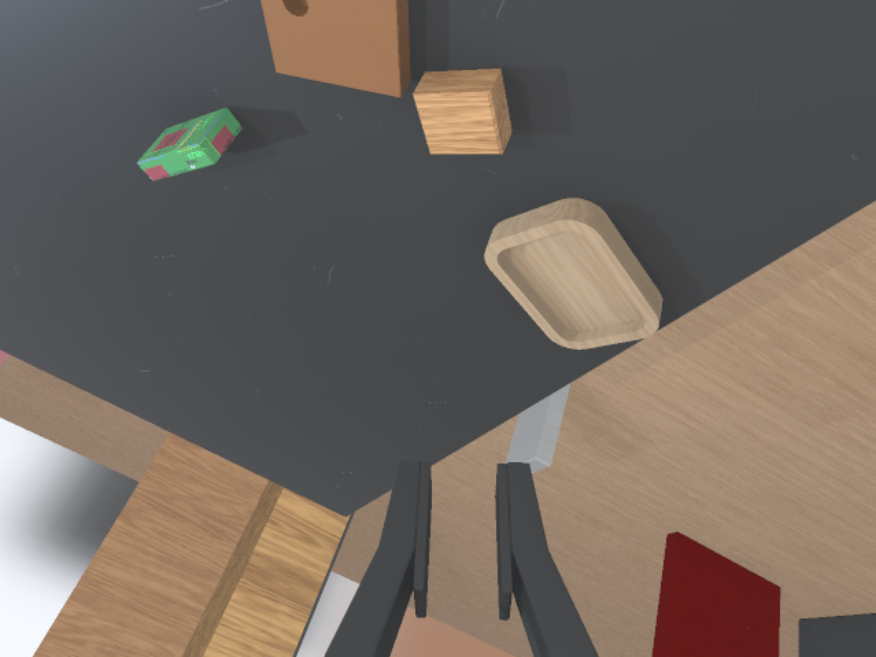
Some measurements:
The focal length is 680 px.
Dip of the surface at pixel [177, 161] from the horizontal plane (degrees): 0 degrees
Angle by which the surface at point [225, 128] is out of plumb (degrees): 0 degrees
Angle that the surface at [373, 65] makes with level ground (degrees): 0 degrees
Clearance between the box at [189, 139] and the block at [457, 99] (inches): 5in
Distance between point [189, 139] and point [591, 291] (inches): 10in
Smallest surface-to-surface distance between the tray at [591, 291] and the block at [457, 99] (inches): 2in
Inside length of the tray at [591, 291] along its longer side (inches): 4in
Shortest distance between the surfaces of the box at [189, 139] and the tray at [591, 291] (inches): 7in
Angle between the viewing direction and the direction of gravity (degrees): 56 degrees
